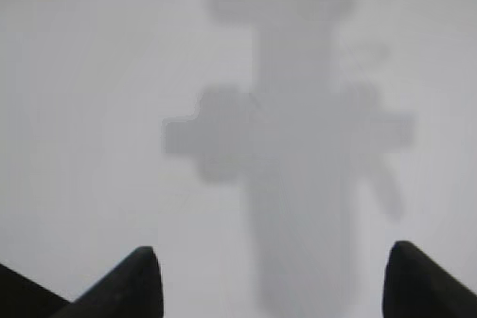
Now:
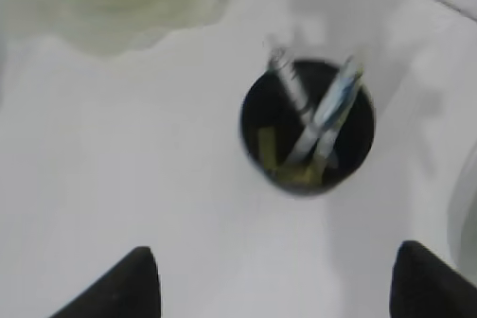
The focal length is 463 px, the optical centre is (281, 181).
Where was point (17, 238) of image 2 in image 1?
out of view
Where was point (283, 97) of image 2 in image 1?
out of view
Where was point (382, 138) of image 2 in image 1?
out of view
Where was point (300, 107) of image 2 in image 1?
out of view
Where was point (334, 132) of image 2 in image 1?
out of view
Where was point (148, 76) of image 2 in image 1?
out of view
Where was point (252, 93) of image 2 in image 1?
out of view
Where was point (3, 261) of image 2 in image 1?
out of view
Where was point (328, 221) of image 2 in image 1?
out of view
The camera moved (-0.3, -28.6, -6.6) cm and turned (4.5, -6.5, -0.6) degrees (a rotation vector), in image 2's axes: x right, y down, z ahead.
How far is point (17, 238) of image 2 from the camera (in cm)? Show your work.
In image 1: out of view, so can't triangulate
Depth by eye ≈ 37.8 cm
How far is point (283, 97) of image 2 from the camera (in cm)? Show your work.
In image 1: out of view, so can't triangulate
Depth by eye ≈ 31.0 cm
